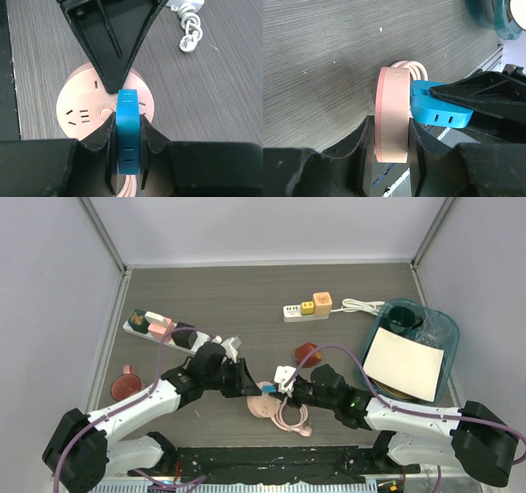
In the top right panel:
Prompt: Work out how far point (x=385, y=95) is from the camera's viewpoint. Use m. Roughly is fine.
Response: ~0.13 m

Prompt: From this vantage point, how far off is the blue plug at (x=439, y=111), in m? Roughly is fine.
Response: ~0.14 m

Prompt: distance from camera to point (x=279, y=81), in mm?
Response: ~157 mm

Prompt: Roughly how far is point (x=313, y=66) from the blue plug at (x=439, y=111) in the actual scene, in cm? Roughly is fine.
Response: ~14 cm

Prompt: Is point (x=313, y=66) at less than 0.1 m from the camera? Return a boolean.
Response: false

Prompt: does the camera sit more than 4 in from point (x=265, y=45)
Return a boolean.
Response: true

